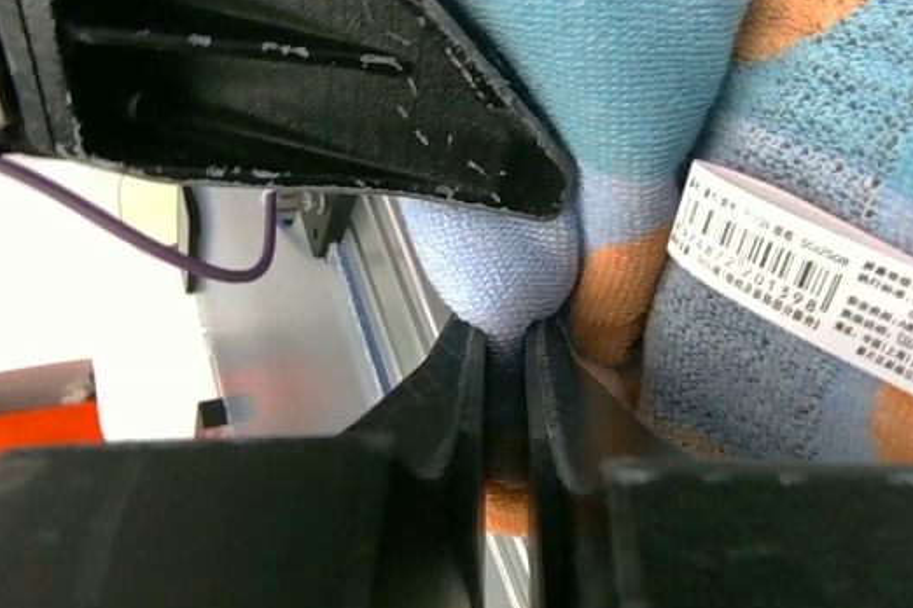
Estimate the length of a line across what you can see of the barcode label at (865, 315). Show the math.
Real size ≈ 1.8 cm
Endpoints: (841, 361), (899, 251)
Apparent size = √((899 − 841)² + (361 − 251)²) = 124 px
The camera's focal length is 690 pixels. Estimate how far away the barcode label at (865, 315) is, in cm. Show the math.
Distance = focal length × real size / apparent size = 690 × 1.8 / 124 = 10.0 cm
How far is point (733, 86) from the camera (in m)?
0.123
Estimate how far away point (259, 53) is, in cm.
10.4
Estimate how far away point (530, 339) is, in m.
0.122
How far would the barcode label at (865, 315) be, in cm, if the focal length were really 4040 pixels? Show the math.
Distance = focal length × real size / apparent size = 4040 × 1.8 / 124 = 58.6 cm
